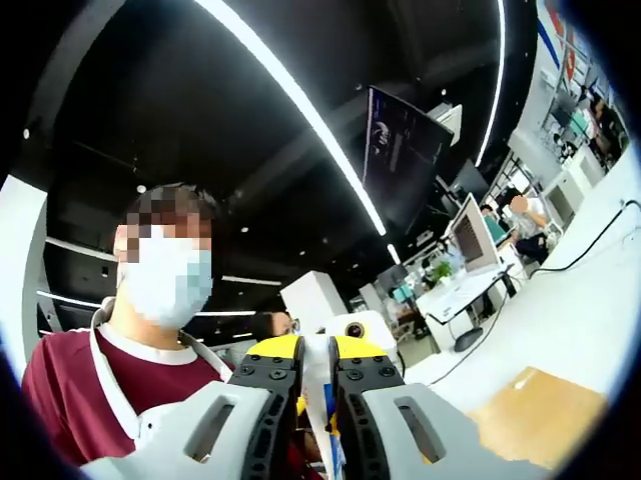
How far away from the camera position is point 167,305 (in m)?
0.24

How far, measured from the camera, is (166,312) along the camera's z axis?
24.6cm

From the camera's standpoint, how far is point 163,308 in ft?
0.80

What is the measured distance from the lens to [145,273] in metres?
0.24

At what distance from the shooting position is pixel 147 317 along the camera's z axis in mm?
239

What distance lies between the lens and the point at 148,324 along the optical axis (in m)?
0.25

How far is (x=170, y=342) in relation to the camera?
271 mm

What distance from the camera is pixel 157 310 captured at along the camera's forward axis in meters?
0.24
